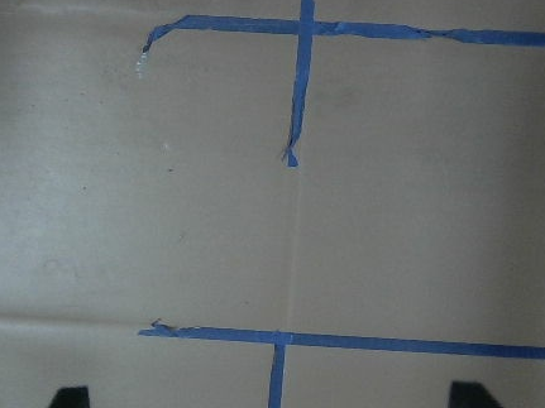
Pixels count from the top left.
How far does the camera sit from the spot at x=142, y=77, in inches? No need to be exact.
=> 17
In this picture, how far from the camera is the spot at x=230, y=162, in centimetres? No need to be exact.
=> 44
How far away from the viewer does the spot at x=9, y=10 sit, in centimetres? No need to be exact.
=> 41
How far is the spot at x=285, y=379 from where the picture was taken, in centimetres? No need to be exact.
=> 48
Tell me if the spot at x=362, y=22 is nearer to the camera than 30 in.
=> Yes
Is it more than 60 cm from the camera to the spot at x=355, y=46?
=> No
